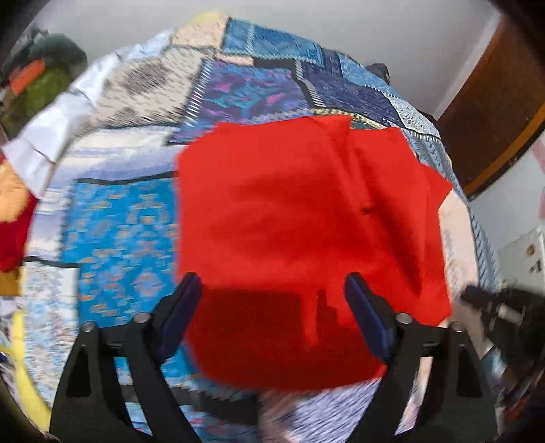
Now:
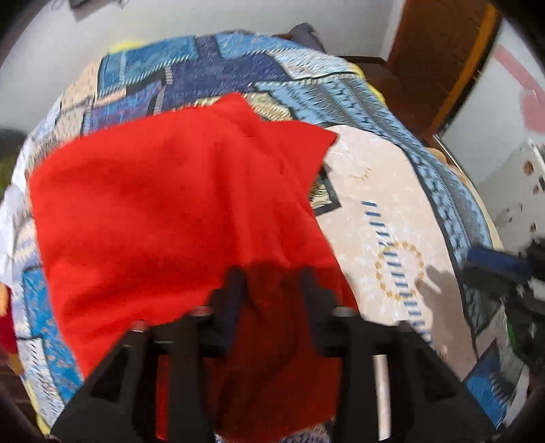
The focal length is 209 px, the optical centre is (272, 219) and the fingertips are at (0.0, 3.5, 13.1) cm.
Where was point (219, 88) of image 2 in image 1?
[366, 112]
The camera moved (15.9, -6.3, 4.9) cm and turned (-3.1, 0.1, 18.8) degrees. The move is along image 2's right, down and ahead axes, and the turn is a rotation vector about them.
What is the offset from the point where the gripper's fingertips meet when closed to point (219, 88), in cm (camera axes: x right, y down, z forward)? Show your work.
In image 1: (366, 112)
Lens distortion: too large to triangulate
Depth by eye ≈ 23.7 cm
Right of the camera ≈ -7.2 cm
Down from the camera ≈ -17.8 cm
Offset = (right, down, depth) − fingertips = (-7.2, -17.8, 23.7) − (0.0, 3.5, 13.1) = (-7.2, -21.3, 10.6) cm
Between the fingers? no
